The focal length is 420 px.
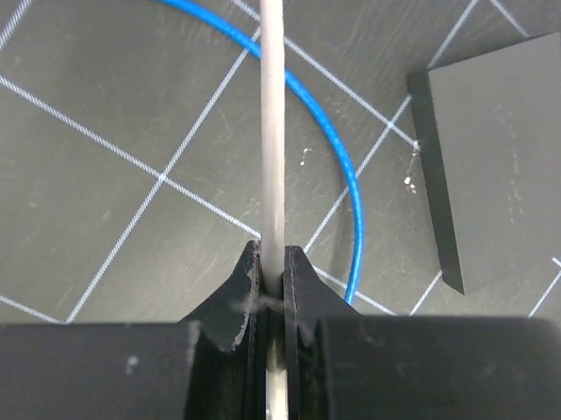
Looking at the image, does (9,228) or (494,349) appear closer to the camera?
(494,349)

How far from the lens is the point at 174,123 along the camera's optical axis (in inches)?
9.56

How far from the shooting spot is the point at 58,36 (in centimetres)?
21.9

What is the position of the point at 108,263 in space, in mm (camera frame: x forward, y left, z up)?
(252, 103, -32)

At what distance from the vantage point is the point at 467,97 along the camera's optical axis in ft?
0.84

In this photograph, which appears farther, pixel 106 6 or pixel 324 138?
pixel 324 138

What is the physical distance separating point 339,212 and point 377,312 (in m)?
0.08

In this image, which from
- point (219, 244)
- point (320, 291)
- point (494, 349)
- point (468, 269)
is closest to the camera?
point (494, 349)

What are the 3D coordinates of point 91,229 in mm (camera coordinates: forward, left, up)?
(245, 111, -11)

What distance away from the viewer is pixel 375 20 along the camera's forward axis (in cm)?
25.8

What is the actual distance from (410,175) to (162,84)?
0.17m

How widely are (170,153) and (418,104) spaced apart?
160mm

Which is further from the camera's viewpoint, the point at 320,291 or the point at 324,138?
the point at 324,138

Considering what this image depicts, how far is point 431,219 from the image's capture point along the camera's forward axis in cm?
30.1

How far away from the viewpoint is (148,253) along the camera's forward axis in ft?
0.84

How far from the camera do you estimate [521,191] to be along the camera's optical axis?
0.930 feet

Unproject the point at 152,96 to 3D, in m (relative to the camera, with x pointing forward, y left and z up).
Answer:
(0.237, 0.072, 0.065)

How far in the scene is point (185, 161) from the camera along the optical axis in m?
0.25

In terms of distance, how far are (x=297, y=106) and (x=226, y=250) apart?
0.10m

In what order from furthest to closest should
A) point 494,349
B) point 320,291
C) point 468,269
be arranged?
point 468,269
point 320,291
point 494,349

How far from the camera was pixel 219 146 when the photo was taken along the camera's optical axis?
252mm

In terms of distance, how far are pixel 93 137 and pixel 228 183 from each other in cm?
8.1

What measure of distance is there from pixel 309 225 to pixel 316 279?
0.17 m
